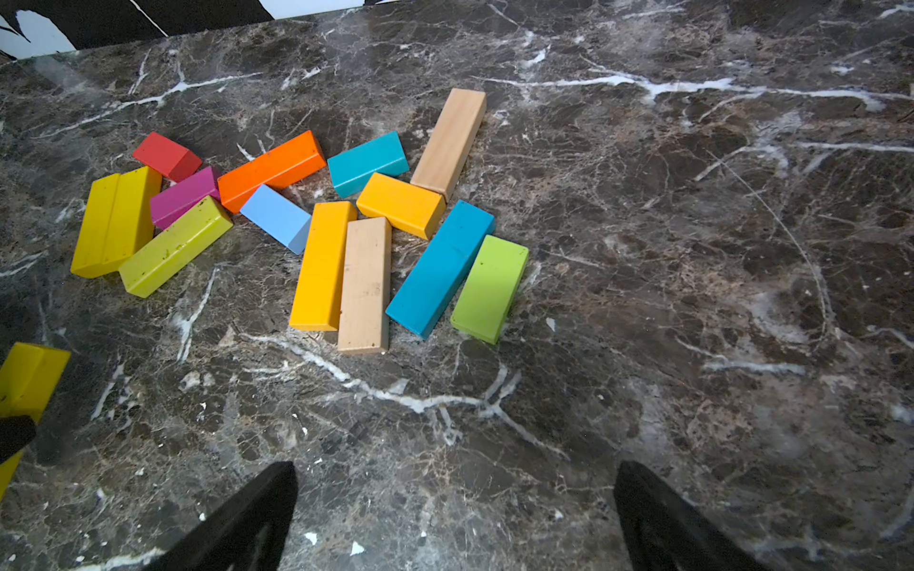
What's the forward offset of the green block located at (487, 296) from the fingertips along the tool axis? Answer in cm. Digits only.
11.5
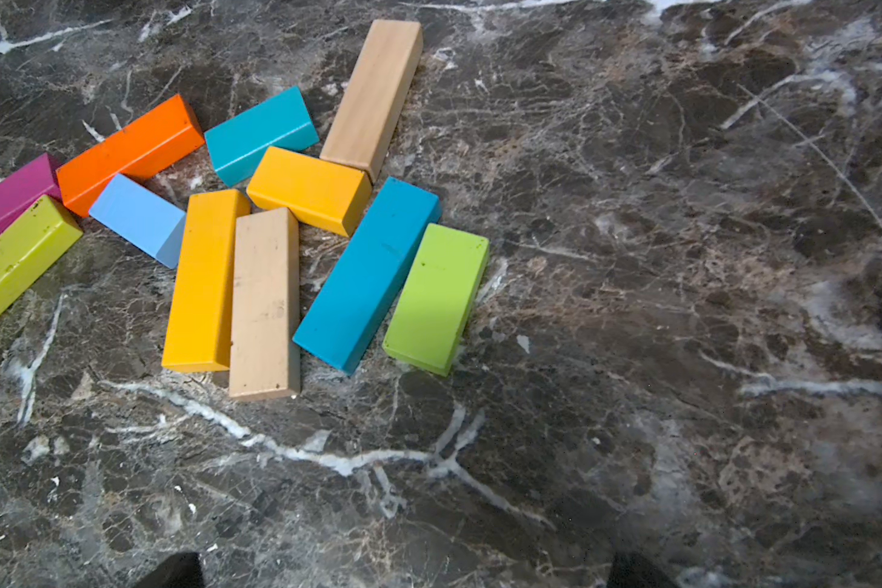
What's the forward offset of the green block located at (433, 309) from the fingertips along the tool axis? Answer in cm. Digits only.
10.4
